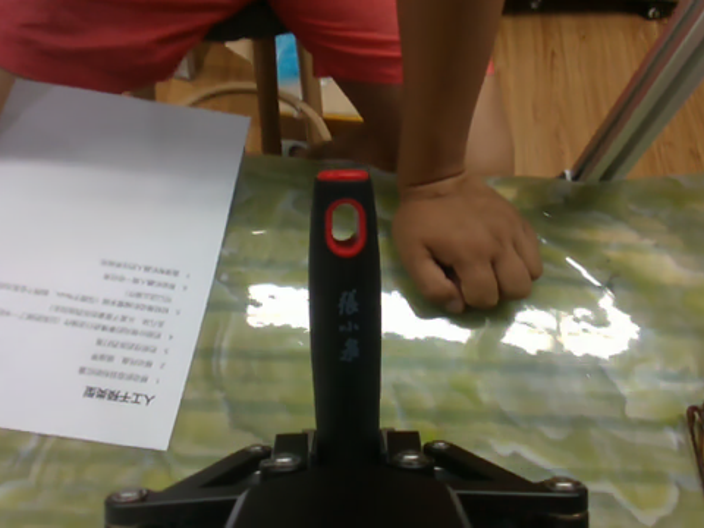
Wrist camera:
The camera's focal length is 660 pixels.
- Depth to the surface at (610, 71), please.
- 1856 millimetres
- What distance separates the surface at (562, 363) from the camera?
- 530 millimetres
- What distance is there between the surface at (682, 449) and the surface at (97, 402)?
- 437 millimetres
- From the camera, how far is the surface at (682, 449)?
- 504 millimetres
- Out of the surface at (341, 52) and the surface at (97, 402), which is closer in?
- The surface at (97, 402)
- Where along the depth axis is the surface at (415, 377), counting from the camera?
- 514 millimetres
